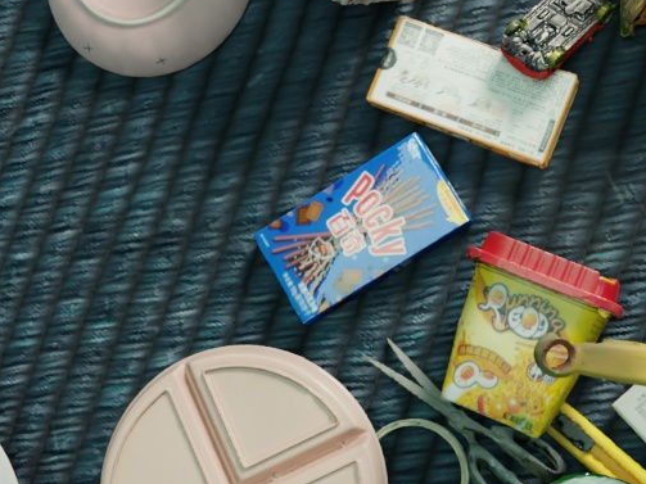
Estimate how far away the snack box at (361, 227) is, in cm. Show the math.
Edges: (277, 279), (444, 174)
Physical size ~ 15.7 cm
Size in the image = sqrt((444 - 277)**2 + (279 - 174)**2) = 197 px
Focal length ~ 1180 px
Depth = focal length * physical size / size in the image = 1180 * 15.7 / 197 = 94.0 cm
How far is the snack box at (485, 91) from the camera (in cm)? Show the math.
Edges: (384, 55), (564, 121)
Physical size ~ 15.2 cm
Size in the image = sqrt((564 - 384)**2 + (121 - 55)**2) = 192 px
Depth = focal length * physical size / size in the image = 1180 * 15.2 / 192 = 93.4 cm
